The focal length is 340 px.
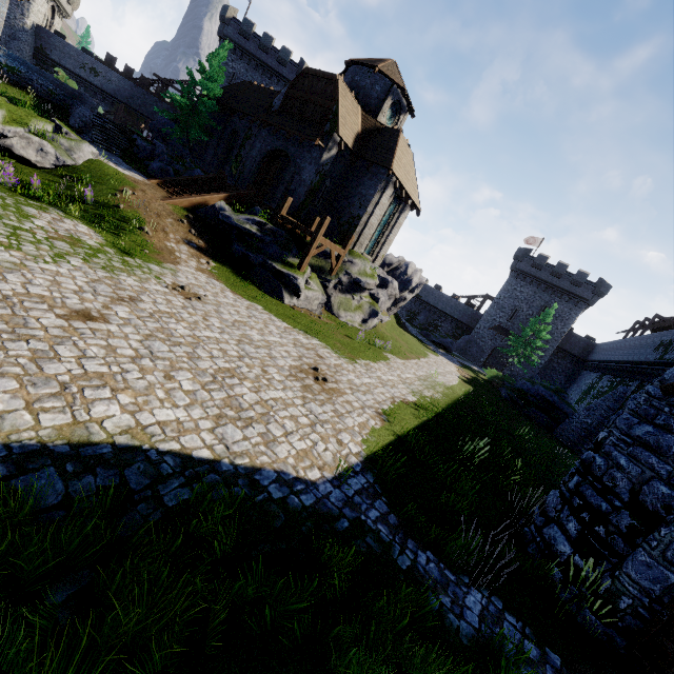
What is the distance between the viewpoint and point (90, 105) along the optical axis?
23.2 meters

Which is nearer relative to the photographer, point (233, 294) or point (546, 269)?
point (233, 294)

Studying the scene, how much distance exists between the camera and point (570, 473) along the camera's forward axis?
348 inches

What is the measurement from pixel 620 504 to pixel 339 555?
6.33 meters

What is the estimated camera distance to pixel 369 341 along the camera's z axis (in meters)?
19.7

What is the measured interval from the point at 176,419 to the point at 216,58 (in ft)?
106

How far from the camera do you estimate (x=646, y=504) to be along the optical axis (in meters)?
6.84

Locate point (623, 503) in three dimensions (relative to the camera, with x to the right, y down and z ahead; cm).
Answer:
(605, 352, 711)

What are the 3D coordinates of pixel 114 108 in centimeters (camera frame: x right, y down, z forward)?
(-2877, -2945, 4353)

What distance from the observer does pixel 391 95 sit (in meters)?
24.1

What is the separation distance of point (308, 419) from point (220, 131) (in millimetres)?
31408

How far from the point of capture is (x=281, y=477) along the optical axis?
5.86 meters

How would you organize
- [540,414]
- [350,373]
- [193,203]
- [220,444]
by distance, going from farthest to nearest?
[540,414] → [193,203] → [350,373] → [220,444]

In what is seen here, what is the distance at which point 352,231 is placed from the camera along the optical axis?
2327 cm

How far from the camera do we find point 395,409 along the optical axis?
38.5 feet

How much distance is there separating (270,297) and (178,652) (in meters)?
15.0

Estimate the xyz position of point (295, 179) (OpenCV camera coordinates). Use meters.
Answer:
(-2.73, -10.32, 22.09)

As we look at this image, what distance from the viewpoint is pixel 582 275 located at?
140ft

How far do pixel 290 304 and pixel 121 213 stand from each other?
849 cm

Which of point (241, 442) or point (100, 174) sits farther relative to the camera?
point (100, 174)

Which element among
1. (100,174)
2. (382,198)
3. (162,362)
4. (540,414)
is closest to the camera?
(162,362)

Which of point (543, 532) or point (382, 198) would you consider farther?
point (382, 198)

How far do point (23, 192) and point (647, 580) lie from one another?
20535mm
